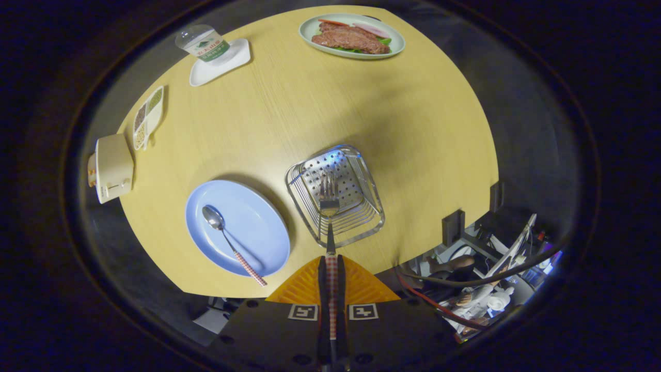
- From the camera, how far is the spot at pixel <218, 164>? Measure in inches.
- Roughly 9.2 inches from the viewpoint.
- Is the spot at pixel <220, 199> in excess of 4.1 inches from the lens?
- yes
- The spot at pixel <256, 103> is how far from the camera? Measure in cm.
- Maybe 21.7 centimeters.
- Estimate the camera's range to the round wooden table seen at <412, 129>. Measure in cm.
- It's 24.6 centimeters away.
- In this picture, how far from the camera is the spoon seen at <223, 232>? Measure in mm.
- About 256 millimeters from the camera.
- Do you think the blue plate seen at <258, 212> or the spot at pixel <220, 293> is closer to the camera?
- Going with the blue plate seen at <258, 212>.
